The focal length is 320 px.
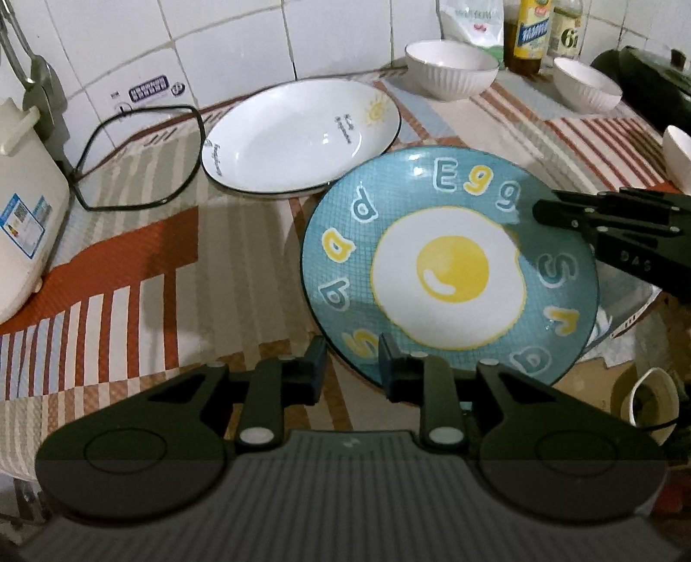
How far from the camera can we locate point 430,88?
331 millimetres

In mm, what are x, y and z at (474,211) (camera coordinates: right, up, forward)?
(98, 52, 228)

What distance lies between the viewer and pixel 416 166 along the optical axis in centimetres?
23.8

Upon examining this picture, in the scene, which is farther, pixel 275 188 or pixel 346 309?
pixel 275 188

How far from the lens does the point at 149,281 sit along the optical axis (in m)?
0.252

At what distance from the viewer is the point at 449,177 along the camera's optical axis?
0.236 m

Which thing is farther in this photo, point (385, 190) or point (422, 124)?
point (422, 124)

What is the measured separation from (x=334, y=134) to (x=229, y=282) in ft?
0.609

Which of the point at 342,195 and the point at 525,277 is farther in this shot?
the point at 342,195

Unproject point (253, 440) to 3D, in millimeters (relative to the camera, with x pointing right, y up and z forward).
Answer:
(-19, -33, 60)

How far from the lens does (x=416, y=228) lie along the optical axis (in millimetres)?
233

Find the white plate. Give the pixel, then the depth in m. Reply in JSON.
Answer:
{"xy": [302, 134], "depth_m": 0.320}

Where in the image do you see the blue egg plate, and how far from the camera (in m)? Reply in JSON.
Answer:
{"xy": [449, 268], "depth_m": 0.216}

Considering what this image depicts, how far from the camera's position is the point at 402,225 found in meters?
0.235

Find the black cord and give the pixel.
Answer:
(143, 156)

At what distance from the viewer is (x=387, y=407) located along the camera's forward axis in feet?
0.609

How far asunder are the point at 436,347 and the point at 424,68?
30.6 centimetres

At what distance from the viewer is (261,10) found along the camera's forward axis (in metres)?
0.297

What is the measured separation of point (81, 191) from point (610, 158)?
28.62 inches

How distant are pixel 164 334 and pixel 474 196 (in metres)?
0.266
